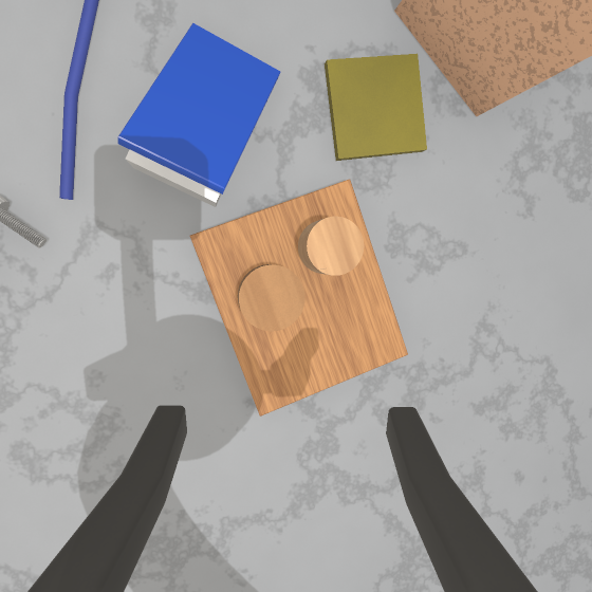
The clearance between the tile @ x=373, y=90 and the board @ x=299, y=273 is 0.011 m.
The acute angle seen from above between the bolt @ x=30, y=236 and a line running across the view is 37 deg.
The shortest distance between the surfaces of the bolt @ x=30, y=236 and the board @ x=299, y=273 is 0.069 m.
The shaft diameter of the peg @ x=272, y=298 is 0.034 m.
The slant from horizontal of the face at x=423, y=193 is 0 deg.
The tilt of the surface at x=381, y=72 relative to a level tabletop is 0 deg.
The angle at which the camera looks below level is 79 deg.
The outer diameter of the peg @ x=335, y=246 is 0.029 m.
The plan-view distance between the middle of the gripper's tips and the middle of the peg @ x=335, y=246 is 0.069 m.
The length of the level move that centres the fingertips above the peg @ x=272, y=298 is 0.033 m.
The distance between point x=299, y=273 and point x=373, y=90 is 0.107 m.
